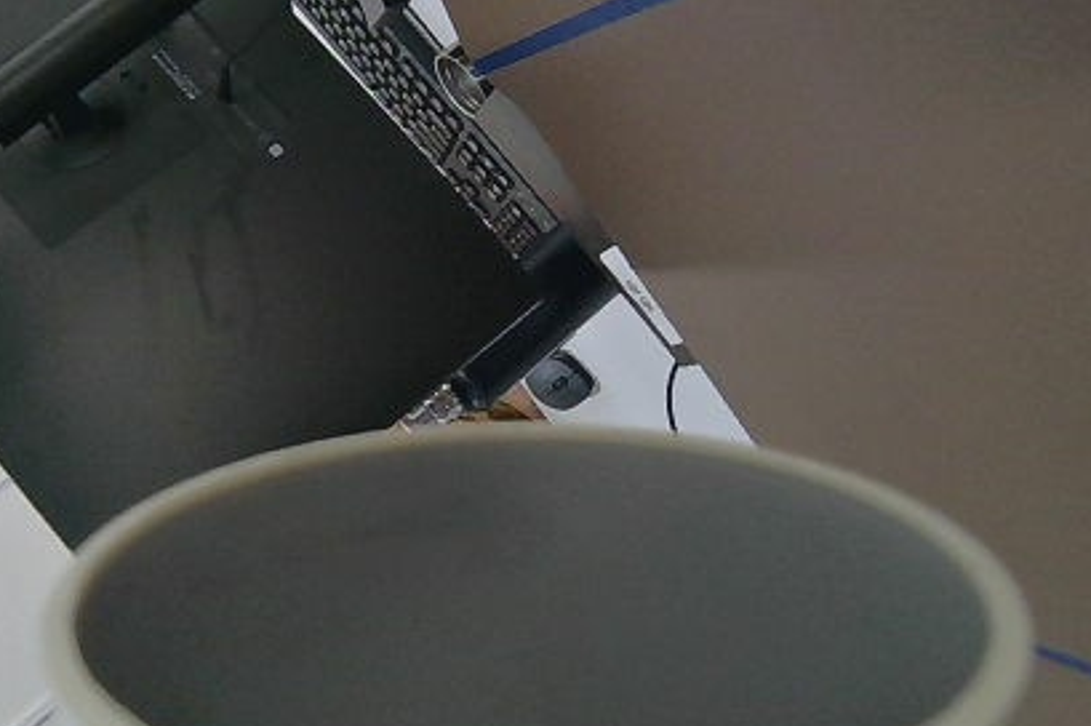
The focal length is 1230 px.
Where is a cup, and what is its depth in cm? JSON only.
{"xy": [457, 700], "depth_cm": 14.8}
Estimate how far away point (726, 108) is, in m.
0.537
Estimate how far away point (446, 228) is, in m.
0.769
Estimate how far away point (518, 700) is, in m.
0.149
